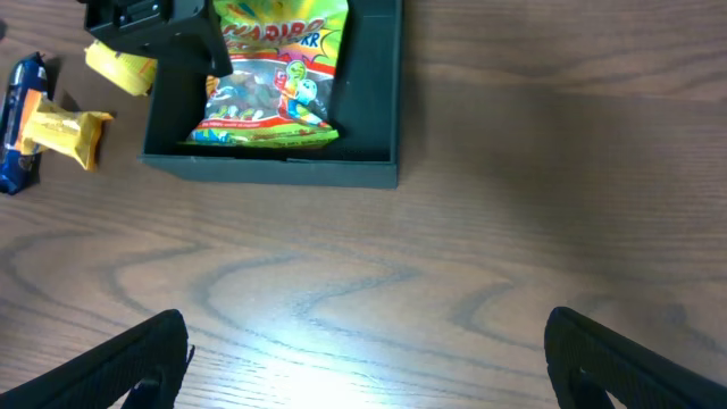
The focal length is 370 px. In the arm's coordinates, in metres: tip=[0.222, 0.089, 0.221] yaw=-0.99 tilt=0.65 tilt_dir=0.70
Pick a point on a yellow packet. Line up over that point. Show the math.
Yellow packet: pixel (64, 131)
Spot straight below the gripper: (386, 299)
Error right in the picture ≈ -0.302 m
Error up in the picture ≈ 0.152 m
Picture right, in the arm's axes = (cos(yaw), sin(yaw)) = (cos(-0.99), sin(-0.99)) = (0.549, -0.836)
Picture up, in the arm's axes = (-sin(yaw), cos(yaw)) = (0.836, 0.549)
Move = error right × picture right + error up × picture up = -0.302 × (0.549, -0.836) + 0.152 × (0.836, 0.549) = (-0.039, 0.336) m
Goal = tip + move = (0.222, 0.089) + (-0.039, 0.336) = (0.183, 0.425) m
Length of the move = √((-0.039)² + 0.336²) = 0.338 m
Lined up to begin with (within 0.02 m)? 0.338 ≥ 0.02, so no
